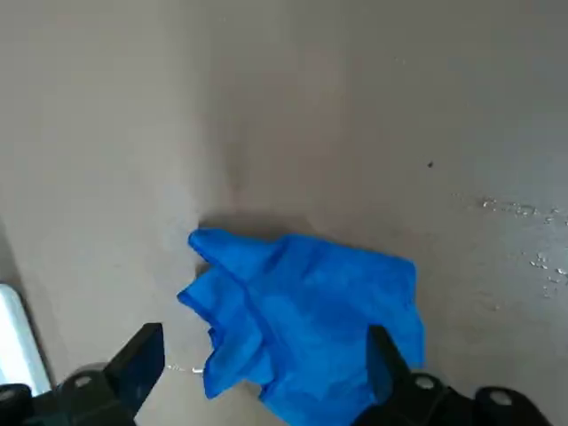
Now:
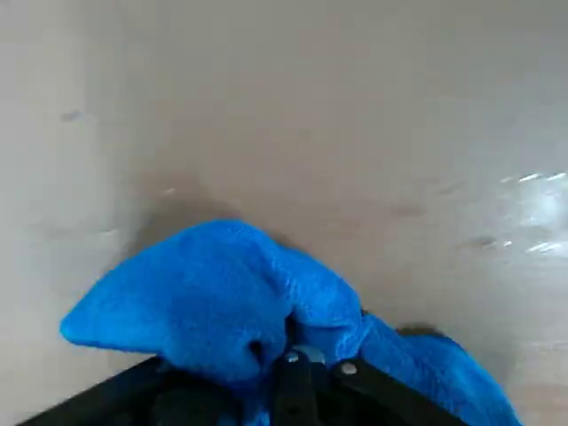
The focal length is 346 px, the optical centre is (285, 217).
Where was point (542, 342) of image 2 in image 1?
out of view
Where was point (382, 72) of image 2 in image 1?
out of view
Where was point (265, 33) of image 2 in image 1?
[551, 111]
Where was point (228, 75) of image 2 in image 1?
[526, 137]
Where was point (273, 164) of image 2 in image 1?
[547, 188]
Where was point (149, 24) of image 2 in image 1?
[484, 112]
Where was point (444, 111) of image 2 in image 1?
out of view
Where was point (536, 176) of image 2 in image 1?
out of view
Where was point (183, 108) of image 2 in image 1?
[496, 158]
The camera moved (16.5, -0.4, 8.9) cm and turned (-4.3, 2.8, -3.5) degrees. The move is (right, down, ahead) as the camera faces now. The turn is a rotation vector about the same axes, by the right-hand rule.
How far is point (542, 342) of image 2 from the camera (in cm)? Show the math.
In image 1: out of view, so can't triangulate
Estimated depth ≈ 16.9 cm
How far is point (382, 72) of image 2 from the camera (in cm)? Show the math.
In image 1: out of view, so can't triangulate
Estimated depth ≈ 12.9 cm
